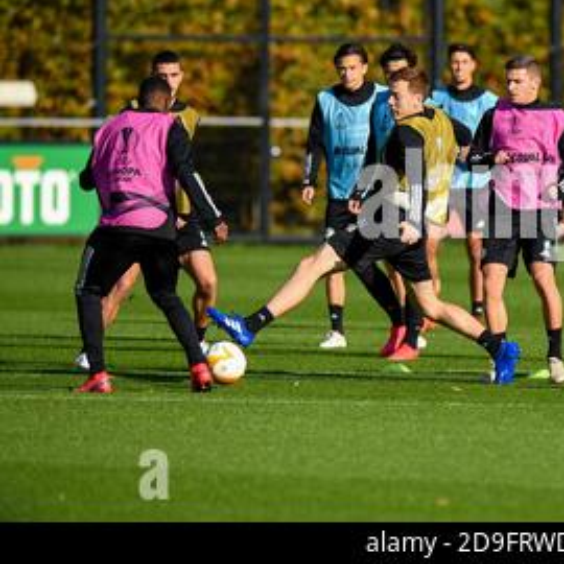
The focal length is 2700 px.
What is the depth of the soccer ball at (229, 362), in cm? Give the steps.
Endpoints: (225, 340), (225, 384)
Real size ≈ 26.6 cm
Size in the image = 384 − 340 = 44 px
Distance = focal length × real size / size in the image = 2700 × 26.6 / 44 = 1632.3 cm
